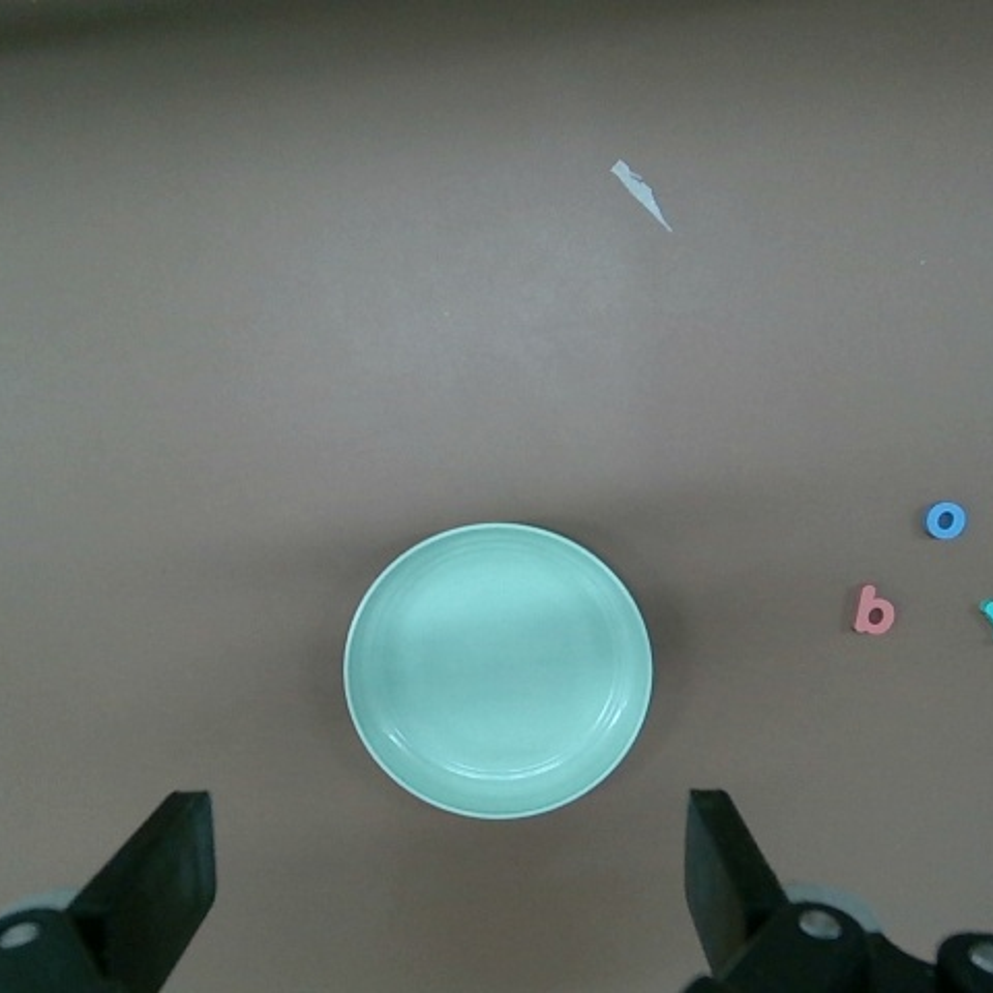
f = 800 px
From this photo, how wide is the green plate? around 19.6 centimetres
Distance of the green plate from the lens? around 53.4 centimetres
